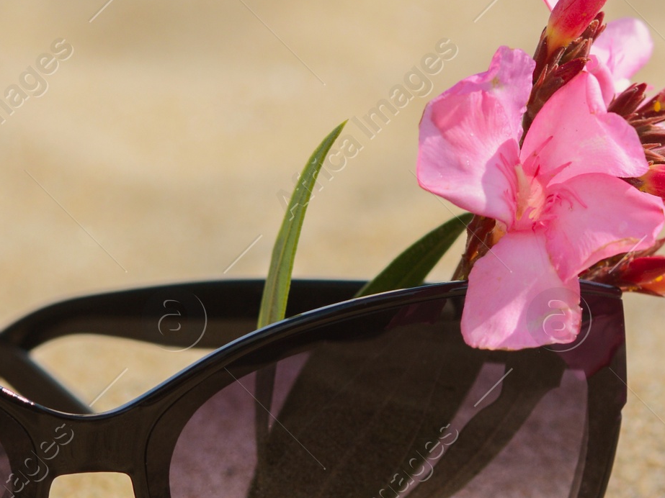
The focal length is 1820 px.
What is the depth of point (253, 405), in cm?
26.0
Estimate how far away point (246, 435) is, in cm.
26.2
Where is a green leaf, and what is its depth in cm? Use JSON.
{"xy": [292, 237], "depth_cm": 26.7}
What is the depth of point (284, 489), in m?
0.27
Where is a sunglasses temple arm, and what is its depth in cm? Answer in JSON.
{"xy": [174, 313], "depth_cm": 31.5}
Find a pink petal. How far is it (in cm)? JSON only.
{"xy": [477, 137], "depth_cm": 22.7}
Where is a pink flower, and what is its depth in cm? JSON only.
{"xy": [536, 195], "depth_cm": 23.0}
